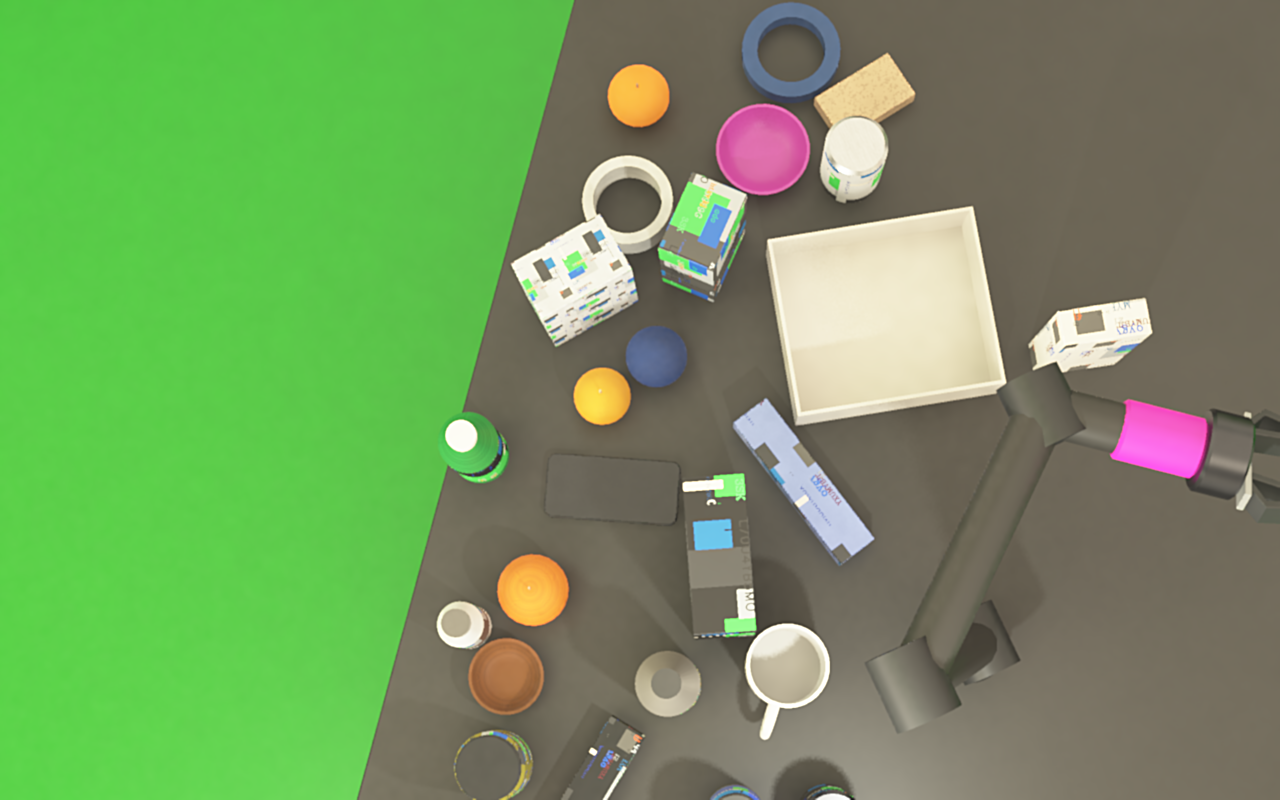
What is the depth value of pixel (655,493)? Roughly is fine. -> 2.1m
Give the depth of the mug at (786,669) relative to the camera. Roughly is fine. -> 2.0m
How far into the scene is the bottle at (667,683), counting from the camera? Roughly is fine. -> 1.9m
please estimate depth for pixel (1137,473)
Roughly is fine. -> 2.1m
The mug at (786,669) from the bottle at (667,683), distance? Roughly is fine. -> 0.2m
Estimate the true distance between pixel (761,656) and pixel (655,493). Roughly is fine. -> 0.2m
